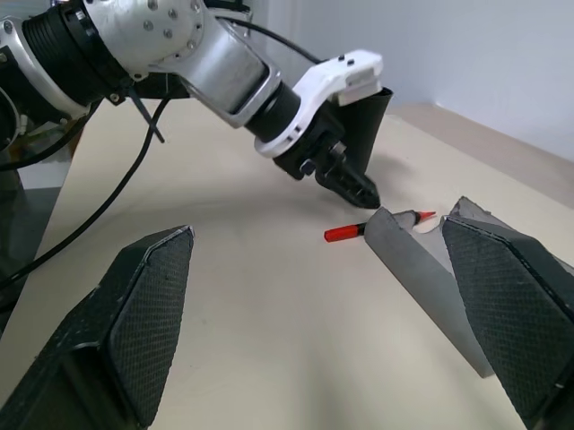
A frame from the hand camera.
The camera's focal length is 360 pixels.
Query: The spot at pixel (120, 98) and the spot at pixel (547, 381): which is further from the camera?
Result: The spot at pixel (120, 98).
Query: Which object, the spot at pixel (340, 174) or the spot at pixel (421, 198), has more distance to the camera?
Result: The spot at pixel (421, 198).
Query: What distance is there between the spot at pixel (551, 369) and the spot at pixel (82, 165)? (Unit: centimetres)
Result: Around 46.9 cm.
